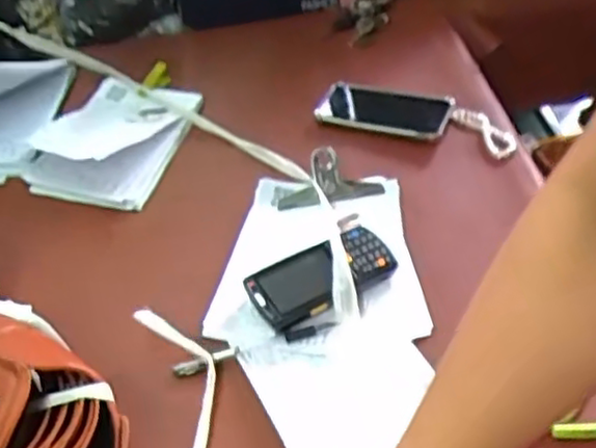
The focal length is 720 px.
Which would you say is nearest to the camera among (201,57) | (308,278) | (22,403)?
(22,403)

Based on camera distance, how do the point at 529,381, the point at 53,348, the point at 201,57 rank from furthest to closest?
the point at 201,57 > the point at 53,348 > the point at 529,381

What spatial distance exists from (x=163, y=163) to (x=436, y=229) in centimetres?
33.6

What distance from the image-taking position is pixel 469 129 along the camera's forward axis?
2.932 ft

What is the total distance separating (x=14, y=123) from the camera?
1.00 m

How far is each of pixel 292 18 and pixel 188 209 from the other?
1.409 ft

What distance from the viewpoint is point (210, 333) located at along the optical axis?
69.7 centimetres

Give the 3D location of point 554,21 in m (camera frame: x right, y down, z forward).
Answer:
(0.423, -0.334, 1.202)

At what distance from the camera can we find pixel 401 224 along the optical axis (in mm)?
794

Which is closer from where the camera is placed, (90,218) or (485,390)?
(485,390)

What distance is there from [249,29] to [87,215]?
0.45 meters

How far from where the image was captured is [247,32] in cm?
113.0

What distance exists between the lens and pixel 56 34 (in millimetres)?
1101

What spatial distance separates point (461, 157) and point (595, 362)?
1.616ft

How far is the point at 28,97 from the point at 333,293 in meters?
0.58

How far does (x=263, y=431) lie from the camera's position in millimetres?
620

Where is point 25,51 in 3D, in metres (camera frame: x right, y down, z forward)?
(-0.436, -0.276, 1.117)

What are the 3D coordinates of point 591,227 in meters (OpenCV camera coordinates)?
(0.151, 0.001, 0.381)

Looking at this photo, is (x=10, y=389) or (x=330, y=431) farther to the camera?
(x=330, y=431)

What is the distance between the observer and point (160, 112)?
0.95 m

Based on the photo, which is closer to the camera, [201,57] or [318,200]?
[318,200]

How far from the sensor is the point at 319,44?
1.08m

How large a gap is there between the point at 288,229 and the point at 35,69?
47.3cm
